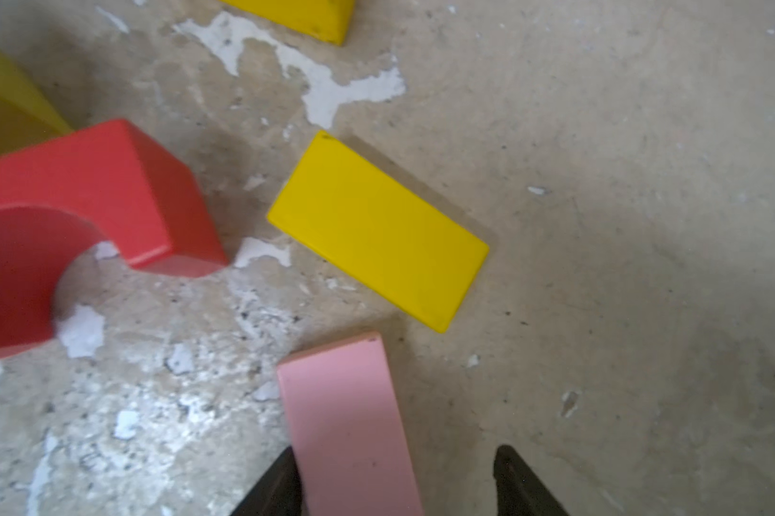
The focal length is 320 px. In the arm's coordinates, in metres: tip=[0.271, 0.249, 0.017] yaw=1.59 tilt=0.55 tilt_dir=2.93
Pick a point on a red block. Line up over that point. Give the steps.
Red block: at (98, 185)
Where the gripper would land: (394, 467)
Error right in the image: about -0.064 m
Error up in the image: about 0.067 m
Image right, in the arm's axes = (cos(yaw), sin(yaw)) = (cos(1.59), sin(1.59)) = (-0.019, 1.000)
Image up, in the arm's axes = (-sin(yaw), cos(yaw)) = (-1.000, -0.019)
Move = error right * image right + error up * image up = -0.064 * (-0.019, 1.000) + 0.067 * (-1.000, -0.019) = (-0.066, -0.065) m
New position = tip + move = (0.271, 0.249) + (-0.066, -0.065) = (0.205, 0.184) m
Distance to move = sqrt((-0.066)^2 + (-0.065)^2) = 0.093 m
Lined up before moving (within 0.02 m)? 0.093 >= 0.02, so no
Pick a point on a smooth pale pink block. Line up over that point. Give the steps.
Smooth pale pink block: at (362, 496)
Where the gripper would land: (394, 467)
Error right in the image: about -0.009 m
Error up in the image: about -0.005 m
Image right, in the arm's axes = (cos(yaw), sin(yaw)) = (cos(1.59), sin(1.59)) = (-0.019, 1.000)
Image up, in the arm's axes = (-sin(yaw), cos(yaw)) = (-1.000, -0.019)
Move = error right * image right + error up * image up = -0.009 * (-0.019, 1.000) + (-0.005) * (-1.000, -0.019) = (0.005, -0.009) m
New position = tip + move = (0.271, 0.249) + (0.005, -0.009) = (0.276, 0.240) m
Distance to move = sqrt(0.005^2 + (-0.009)^2) = 0.010 m
Lined up before moving (within 0.02 m)? 0.010 < 0.02, so yes
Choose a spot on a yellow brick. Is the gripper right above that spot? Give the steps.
Yellow brick: at (346, 210)
Where the gripper would land: (394, 467)
Error right in the image: about -0.014 m
Error up in the image: about 0.068 m
Image right, in the arm's axes = (cos(yaw), sin(yaw)) = (cos(1.59), sin(1.59)) = (-0.019, 1.000)
Image up, in the arm's axes = (-sin(yaw), cos(yaw)) = (-1.000, -0.019)
Move = error right * image right + error up * image up = -0.014 * (-0.019, 1.000) + 0.068 * (-1.000, -0.019) = (-0.068, -0.015) m
New position = tip + move = (0.271, 0.249) + (-0.068, -0.015) = (0.203, 0.234) m
Distance to move = sqrt((-0.068)^2 + (-0.015)^2) = 0.070 m
Lined up (within 0.02 m)? 0.070 >= 0.02, so no
